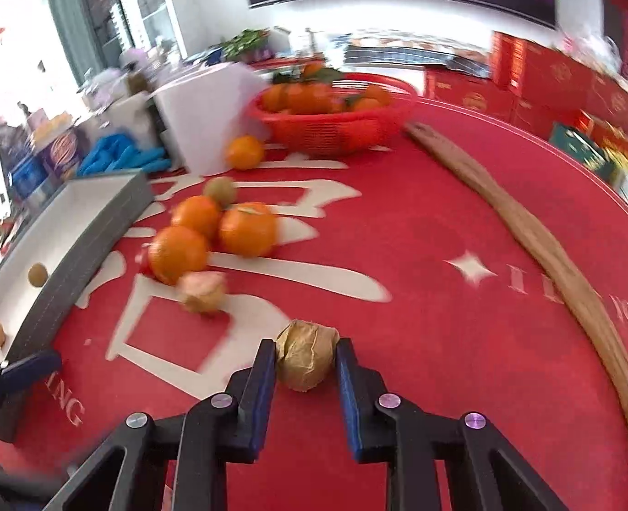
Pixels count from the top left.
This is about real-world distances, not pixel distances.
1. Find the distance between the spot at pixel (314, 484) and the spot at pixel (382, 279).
11.1 centimeters
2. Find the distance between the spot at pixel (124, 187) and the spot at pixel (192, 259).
13.5 centimeters
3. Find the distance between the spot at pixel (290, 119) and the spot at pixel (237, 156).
6.3 centimeters
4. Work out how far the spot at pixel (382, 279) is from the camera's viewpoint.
15.5 centimeters
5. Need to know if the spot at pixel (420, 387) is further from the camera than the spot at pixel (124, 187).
nope
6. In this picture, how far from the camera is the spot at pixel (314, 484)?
8.9 centimeters
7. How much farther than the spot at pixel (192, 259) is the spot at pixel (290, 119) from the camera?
5.1 centimeters
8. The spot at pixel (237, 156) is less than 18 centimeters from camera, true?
nope
